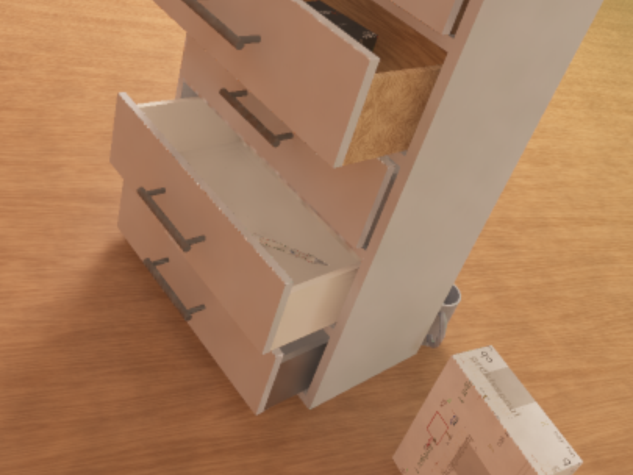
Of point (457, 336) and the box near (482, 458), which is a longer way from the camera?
point (457, 336)
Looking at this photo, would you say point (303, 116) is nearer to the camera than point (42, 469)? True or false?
true
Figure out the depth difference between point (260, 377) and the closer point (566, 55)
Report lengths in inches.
4.8 in
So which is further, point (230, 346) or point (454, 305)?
point (454, 305)
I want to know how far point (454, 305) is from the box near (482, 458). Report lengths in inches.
12.7 in
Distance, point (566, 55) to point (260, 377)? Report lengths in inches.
21.3 in
